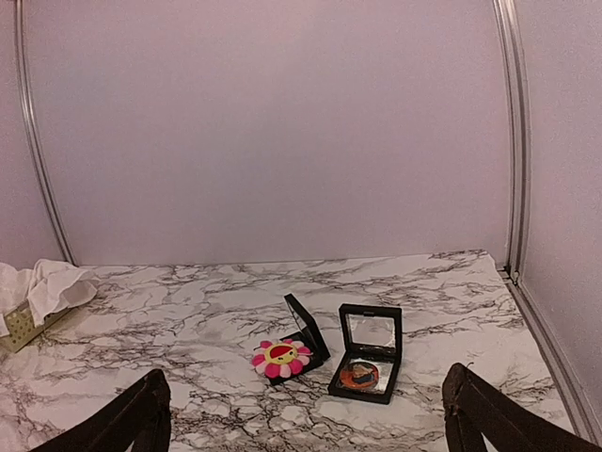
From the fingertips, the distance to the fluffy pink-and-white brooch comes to 28.3 centimetres.
